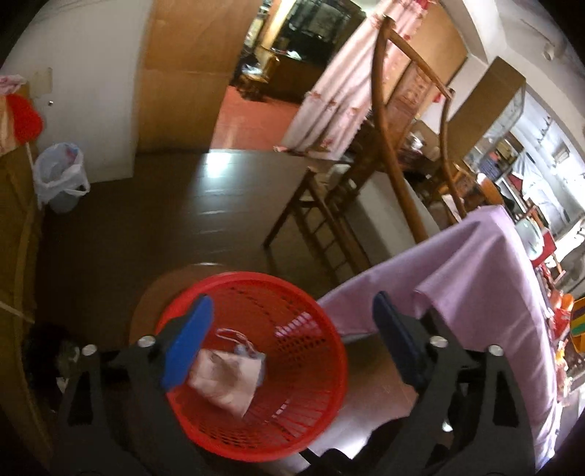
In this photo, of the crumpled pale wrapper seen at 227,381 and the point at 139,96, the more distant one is the point at 139,96.
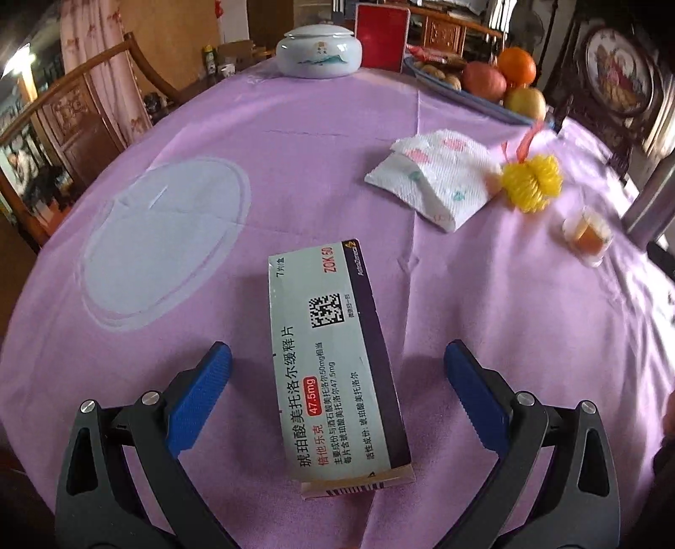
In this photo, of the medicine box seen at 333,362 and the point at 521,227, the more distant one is the point at 521,227.
